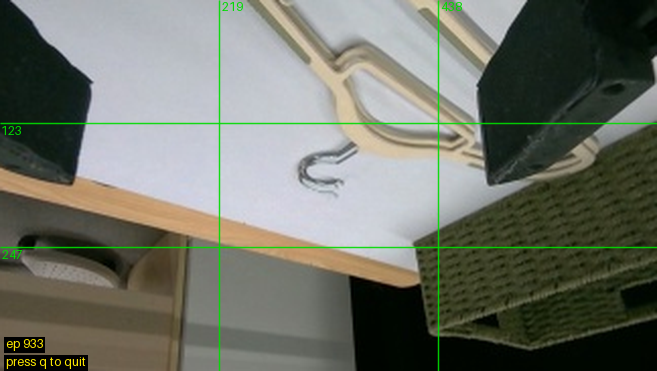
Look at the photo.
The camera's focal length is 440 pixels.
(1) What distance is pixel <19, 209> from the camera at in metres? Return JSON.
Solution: {"estimate_m": 1.517}
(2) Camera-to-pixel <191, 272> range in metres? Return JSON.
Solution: {"estimate_m": 1.550}
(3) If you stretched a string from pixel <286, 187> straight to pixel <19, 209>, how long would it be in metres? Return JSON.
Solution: {"estimate_m": 1.488}
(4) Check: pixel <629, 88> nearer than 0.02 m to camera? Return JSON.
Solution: {"estimate": false}
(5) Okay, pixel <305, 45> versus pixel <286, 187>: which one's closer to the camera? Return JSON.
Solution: {"estimate": "pixel <305, 45>"}
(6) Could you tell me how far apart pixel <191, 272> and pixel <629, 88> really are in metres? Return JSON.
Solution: {"estimate_m": 1.613}
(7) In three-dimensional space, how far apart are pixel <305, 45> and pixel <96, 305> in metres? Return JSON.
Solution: {"estimate_m": 1.326}
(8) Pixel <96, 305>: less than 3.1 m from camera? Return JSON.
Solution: {"estimate": true}
